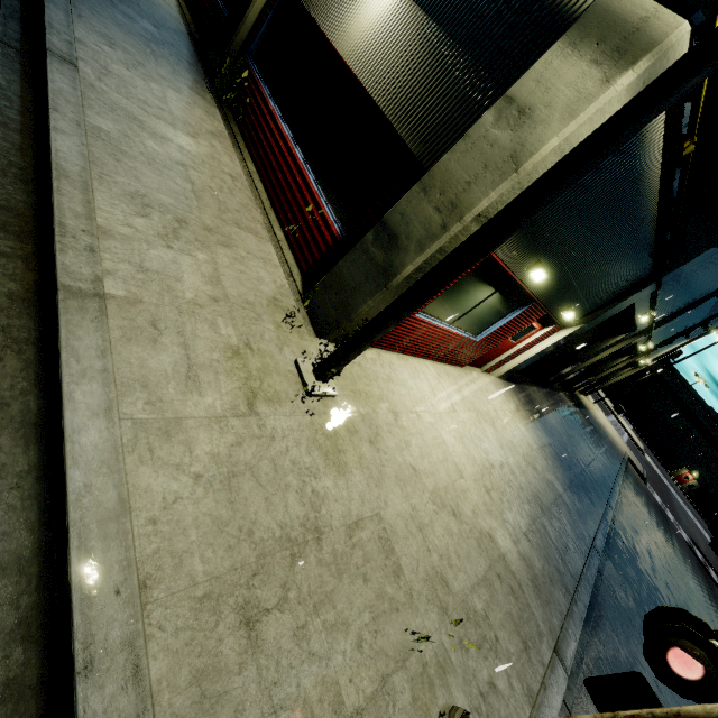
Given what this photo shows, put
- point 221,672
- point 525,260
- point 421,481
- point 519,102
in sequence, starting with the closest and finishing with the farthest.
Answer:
point 221,672
point 519,102
point 421,481
point 525,260

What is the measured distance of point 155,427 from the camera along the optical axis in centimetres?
282

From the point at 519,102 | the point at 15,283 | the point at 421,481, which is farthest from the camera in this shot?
the point at 421,481

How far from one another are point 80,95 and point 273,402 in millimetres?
4560

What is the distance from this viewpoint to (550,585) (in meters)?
6.11

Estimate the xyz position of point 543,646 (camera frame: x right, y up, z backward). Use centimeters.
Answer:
(253, -395, -493)

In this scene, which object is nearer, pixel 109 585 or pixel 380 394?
pixel 109 585

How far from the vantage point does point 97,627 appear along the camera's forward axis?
1950 mm

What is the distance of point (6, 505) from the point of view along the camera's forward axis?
2127mm

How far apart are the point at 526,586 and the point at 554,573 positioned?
1.41 metres

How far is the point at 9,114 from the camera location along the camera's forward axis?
3.79m

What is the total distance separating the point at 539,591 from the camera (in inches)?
225

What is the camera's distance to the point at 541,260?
634 centimetres

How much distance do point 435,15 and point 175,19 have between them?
7.77 meters

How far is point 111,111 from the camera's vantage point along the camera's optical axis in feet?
15.8

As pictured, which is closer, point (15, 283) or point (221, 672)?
point (221, 672)

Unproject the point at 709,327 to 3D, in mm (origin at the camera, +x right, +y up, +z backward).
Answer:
(22949, 2093, -23500)

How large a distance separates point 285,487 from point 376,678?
1.70 meters

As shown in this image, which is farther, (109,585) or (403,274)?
(403,274)

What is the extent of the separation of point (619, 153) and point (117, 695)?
6.94 meters

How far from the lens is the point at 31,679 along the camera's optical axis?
1.84 metres

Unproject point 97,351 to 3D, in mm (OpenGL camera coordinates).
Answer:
(-2047, 57, -2805)

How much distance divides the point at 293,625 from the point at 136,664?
3.58 ft
